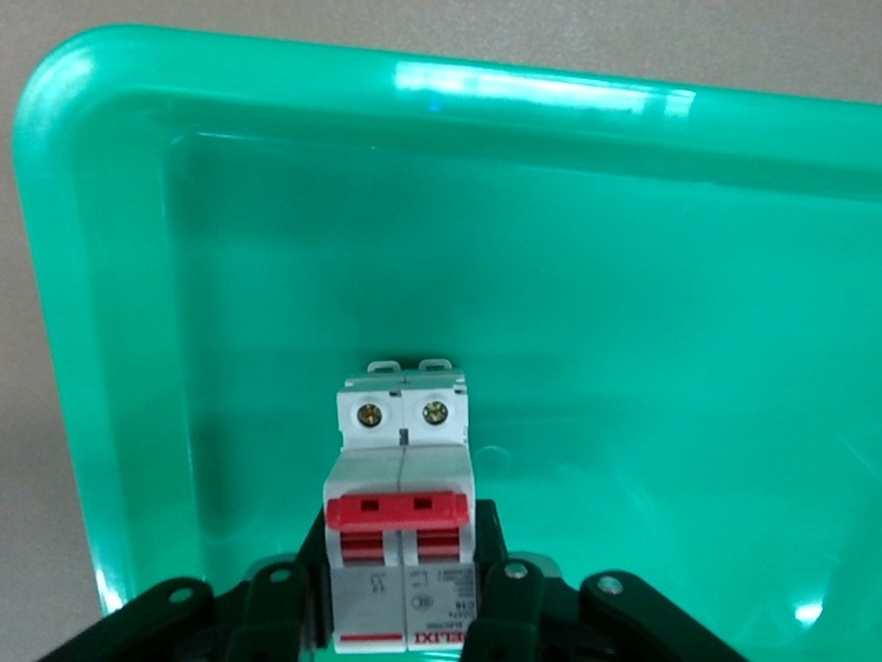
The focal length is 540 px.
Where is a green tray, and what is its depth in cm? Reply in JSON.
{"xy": [641, 262], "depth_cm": 16.4}
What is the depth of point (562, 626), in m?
0.105
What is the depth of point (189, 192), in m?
0.158
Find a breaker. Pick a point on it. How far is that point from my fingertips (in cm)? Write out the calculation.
Where the fingertips would meet: pixel (409, 527), depth ~ 16.4 cm
Breaker: pixel (400, 486), depth ~ 12.5 cm
Forward = object depth - fingertip depth = 12.5 - 16.4 = -3.9 cm
Right of the fingertips ~ 0.0 cm
Down from the fingertips ~ -2.4 cm
Straight-line distance = sqrt(forward**2 + right**2 + down**2) = sqrt((-3.9)**2 + 0.0**2 + (-2.4)**2) = 4.6 cm
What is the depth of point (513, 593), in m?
0.108
